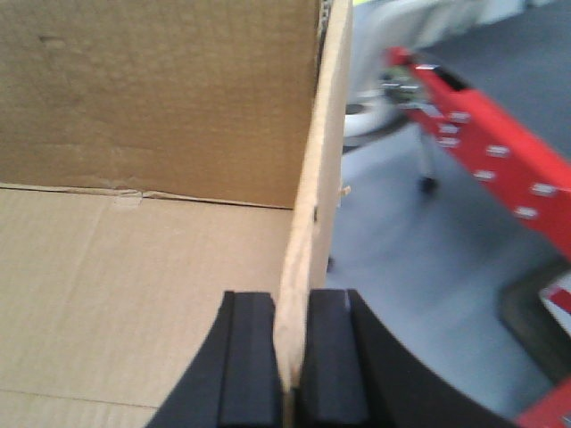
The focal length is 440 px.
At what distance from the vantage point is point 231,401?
0.074 meters

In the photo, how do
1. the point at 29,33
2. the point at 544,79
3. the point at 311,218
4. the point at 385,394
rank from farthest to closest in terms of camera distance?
the point at 544,79
the point at 29,33
the point at 311,218
the point at 385,394

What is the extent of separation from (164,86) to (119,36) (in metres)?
0.037

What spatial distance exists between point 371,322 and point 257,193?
24.5 centimetres

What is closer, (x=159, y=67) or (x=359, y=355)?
(x=359, y=355)

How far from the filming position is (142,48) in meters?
0.244

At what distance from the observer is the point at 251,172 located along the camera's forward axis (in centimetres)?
31.8

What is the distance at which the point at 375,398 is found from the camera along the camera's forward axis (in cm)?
7.3

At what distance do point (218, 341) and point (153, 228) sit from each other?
269mm

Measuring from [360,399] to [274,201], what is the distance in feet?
0.891

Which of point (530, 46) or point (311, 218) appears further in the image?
point (530, 46)

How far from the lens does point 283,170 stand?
1.019 ft

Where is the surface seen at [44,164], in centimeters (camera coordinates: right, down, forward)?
(-18.3, -2.7, 34.0)

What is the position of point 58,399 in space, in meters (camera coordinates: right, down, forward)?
(-0.141, 0.125, 0.278)

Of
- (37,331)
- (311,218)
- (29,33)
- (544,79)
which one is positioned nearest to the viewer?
(311,218)

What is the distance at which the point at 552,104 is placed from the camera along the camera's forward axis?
66.3cm

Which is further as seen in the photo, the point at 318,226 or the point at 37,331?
the point at 37,331

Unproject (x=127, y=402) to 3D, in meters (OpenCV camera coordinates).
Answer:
(-0.096, 0.125, 0.273)

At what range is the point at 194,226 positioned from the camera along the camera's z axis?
0.342 meters

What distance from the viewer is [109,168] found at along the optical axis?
0.336 m

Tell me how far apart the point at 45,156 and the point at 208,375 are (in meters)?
0.308

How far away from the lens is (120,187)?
35.6 cm

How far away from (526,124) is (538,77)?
0.388ft
